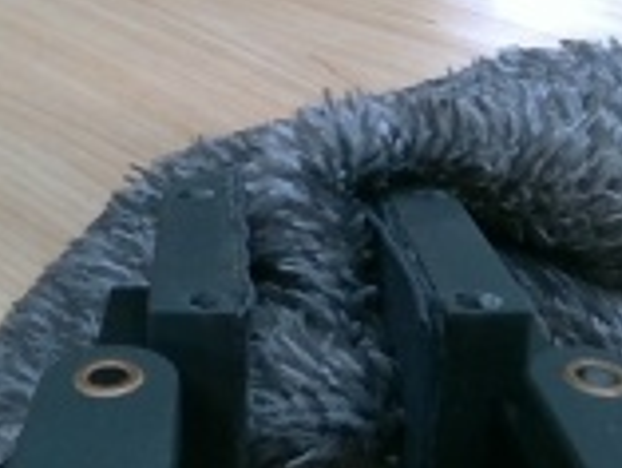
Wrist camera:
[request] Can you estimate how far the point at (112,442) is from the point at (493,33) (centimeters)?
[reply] 34.4 cm
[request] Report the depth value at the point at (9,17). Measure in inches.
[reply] 15.6 in
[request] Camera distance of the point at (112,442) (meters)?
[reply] 0.062 m
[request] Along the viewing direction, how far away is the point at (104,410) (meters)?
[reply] 0.065 m
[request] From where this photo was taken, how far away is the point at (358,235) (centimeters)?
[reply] 9.8 cm
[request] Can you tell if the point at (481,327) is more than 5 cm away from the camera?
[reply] yes
